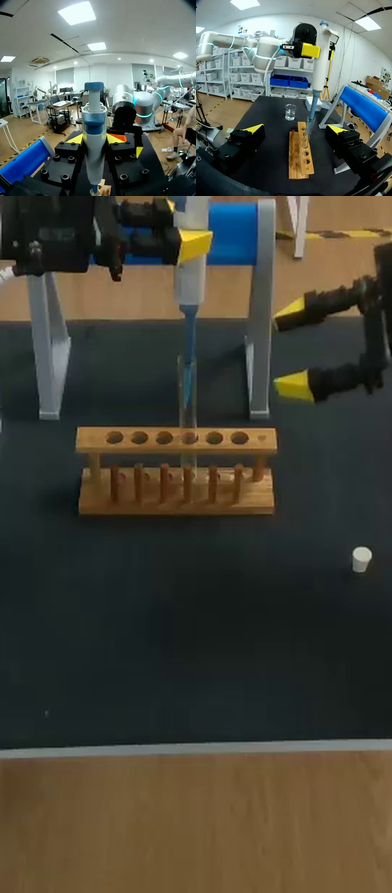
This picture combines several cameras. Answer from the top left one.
How far back from the lens is point (42, 141)? Answer: 0.7 feet
Estimate depth: point (142, 96). Answer: 1.2 feet
State how much farther from the camera point (93, 76) is than point (95, 33). Answer: 11.0 feet
Quick one: depth of point (21, 77)? Answer: 10.3 feet
Let me check the distance from point (93, 76) to the pipette at (94, 139). Answer: 17.5 feet
Is point (116, 63) or is the pipette at (94, 139) the farther one from the camera? Answer: point (116, 63)
how far is it point (142, 96) to point (95, 33) Answer: 7.6 feet
How far apart, point to point, are point (147, 66) and point (116, 63)? Answer: 6.7 feet
